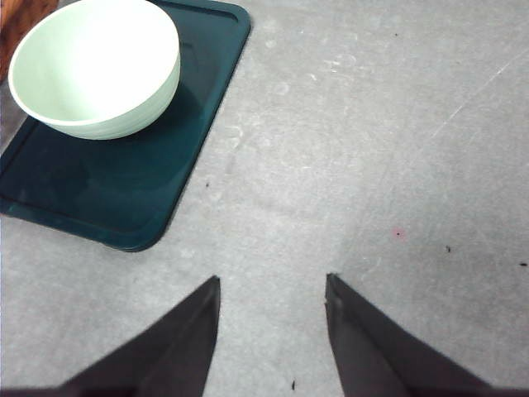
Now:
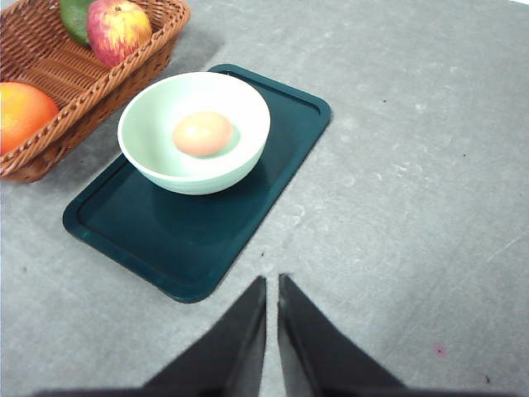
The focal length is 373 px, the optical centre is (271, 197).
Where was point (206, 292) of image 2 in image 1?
[156, 235]
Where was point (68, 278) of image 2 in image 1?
[6, 257]
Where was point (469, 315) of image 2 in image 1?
[421, 193]
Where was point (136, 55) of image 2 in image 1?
out of view
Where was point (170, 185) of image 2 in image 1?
[83, 132]
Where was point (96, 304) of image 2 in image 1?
[43, 276]
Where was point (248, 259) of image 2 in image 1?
[193, 193]
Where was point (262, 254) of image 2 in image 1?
[207, 184]
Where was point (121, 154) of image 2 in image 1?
[28, 114]
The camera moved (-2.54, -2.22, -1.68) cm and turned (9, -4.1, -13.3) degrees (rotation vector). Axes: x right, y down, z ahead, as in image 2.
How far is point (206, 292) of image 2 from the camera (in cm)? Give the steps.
Same point in image 1: (156, 235)
Lens distortion: small
Without the rotation = (156, 235) rotated by (-9, 4.1, 13.3) degrees = (170, 269)
Disparity in x = 170 - 206 = -36 px
Pixels from centre = 170 - 271 = -101 px
Depth = (focal length * move right - pixels from centre * move ahead) / disparity = (373 * (-2.54) - (-101) * (-1.68)) / (-36) = (-947.42 - 169.68) / (-36) = -1117.1 / (-36) = 31.0 cm
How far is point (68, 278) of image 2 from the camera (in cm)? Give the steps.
Same point in image 1: (6, 257)
Lens distortion: small
Without the rotation = (6, 257) rotated by (-9, 4.1, 13.3) degrees = (25, 255)
Disparity in x = 25 - 68 = -43 px
Pixels from centre = 25 - 271 = -246 px
Depth = (focal length * move right - pixels from centre * move ahead) / disparity = (373 * (-2.54) - (-246) * (-1.68)) / (-43) = (-947.42 - 413.28) / (-43) = -1360.7 / (-43) = 31.6 cm
